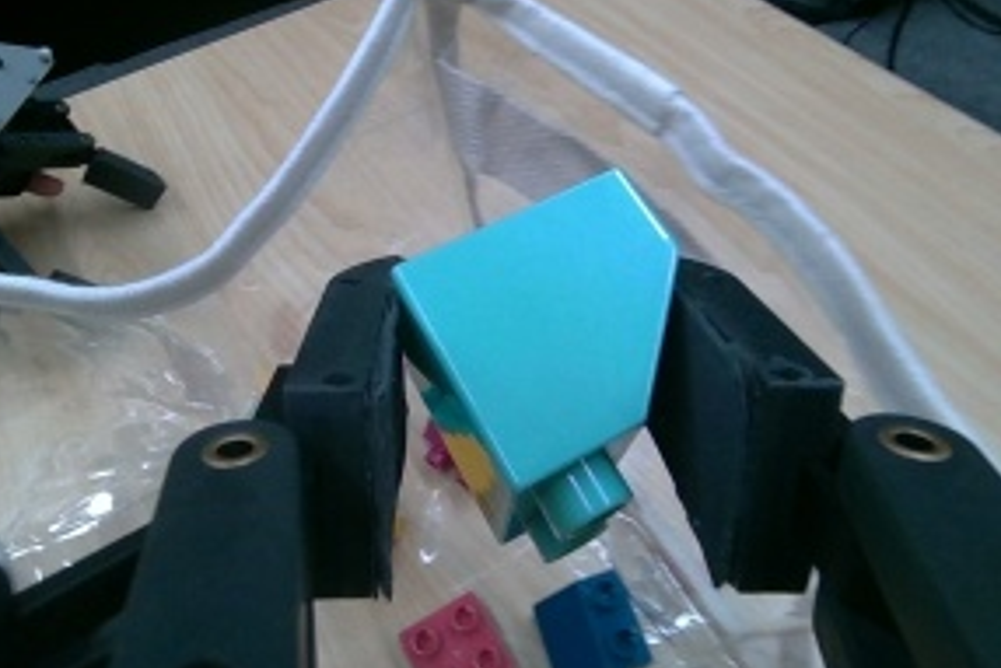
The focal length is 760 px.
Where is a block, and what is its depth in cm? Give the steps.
Position in the image: (582, 617)
Opposite edges: (548, 646), (635, 619)
Apparent size = sqrt((635 - 548)^2 + (646 - 619)^2) = 91 px
Physical size ≈ 3.1 cm
Distance = focal length * physical size / apparent size = 760 * 3.1 / 91 = 25.9 cm
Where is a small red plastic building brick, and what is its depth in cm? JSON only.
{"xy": [453, 648], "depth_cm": 26.5}
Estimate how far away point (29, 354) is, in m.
0.372
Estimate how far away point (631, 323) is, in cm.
9.2
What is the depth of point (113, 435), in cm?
34.1
